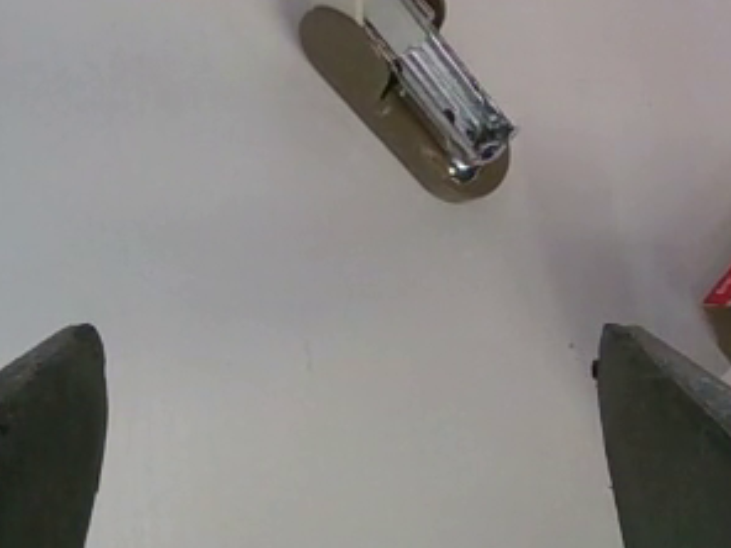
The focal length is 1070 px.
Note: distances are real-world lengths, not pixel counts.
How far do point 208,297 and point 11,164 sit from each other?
0.052 meters

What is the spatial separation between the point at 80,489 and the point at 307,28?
149 millimetres

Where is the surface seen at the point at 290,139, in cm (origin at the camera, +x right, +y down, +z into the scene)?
(-1.8, -3.3, 25.8)

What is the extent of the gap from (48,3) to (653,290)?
0.180m

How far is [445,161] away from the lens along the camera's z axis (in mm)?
267

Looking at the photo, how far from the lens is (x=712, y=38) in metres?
0.328

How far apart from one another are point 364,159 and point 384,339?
45 millimetres

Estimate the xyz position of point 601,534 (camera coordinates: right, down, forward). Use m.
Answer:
(0.062, 0.069, 0.284)

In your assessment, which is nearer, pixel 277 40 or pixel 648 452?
pixel 648 452

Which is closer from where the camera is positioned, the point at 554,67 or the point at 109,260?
the point at 109,260

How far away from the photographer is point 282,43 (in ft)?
0.853

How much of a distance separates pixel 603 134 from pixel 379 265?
0.084m

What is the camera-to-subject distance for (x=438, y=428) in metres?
0.266

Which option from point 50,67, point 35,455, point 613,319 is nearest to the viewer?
point 35,455

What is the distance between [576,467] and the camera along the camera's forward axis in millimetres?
284

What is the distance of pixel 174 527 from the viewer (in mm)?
233

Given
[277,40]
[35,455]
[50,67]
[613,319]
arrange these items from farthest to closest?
1. [613,319]
2. [277,40]
3. [50,67]
4. [35,455]

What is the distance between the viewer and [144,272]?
237 mm

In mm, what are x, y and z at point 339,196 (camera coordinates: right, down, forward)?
(-6, -19, 262)

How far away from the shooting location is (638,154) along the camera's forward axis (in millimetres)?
308

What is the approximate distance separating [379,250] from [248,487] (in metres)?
0.066

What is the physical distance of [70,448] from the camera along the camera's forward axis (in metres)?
0.130

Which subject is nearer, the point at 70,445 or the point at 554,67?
the point at 70,445
